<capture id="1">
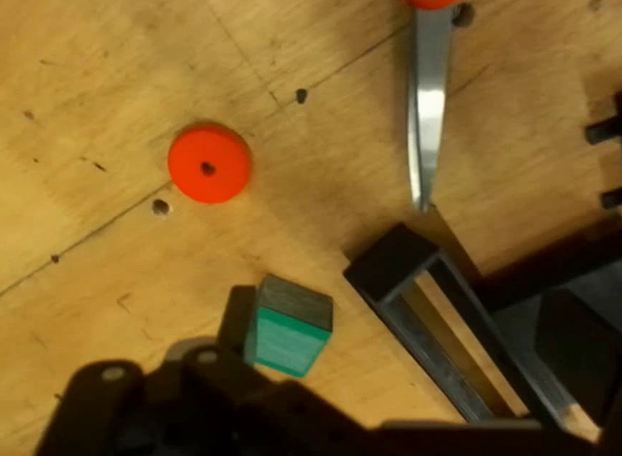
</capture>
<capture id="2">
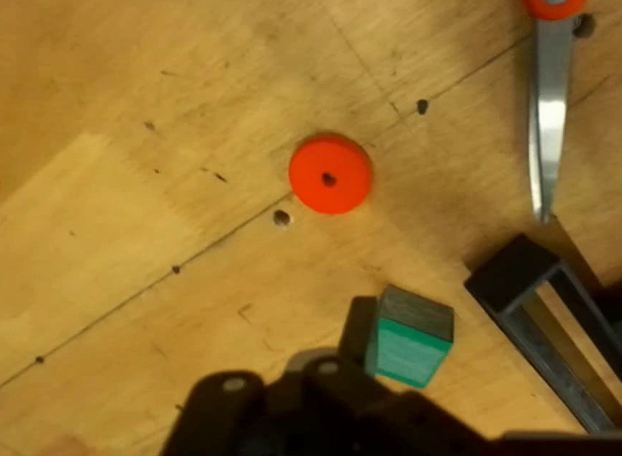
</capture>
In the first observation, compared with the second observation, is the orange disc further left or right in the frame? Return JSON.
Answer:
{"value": "left"}
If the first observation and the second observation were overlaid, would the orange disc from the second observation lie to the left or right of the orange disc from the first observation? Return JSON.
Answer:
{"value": "right"}
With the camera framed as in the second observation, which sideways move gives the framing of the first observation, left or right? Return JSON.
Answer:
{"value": "right"}
